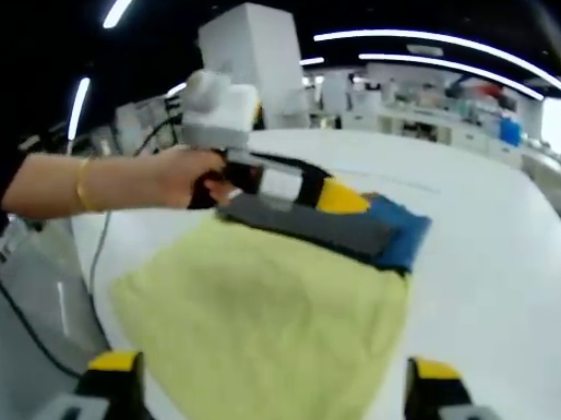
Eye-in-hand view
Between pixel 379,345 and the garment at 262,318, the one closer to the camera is pixel 379,345.
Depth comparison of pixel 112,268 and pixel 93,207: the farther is pixel 112,268.
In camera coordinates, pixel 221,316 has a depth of 8.5 in.
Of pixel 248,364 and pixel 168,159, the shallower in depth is pixel 248,364.
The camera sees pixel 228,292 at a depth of 9.7 in.
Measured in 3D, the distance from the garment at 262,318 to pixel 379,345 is 4.6 in.
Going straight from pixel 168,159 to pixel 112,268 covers 11.1 in.
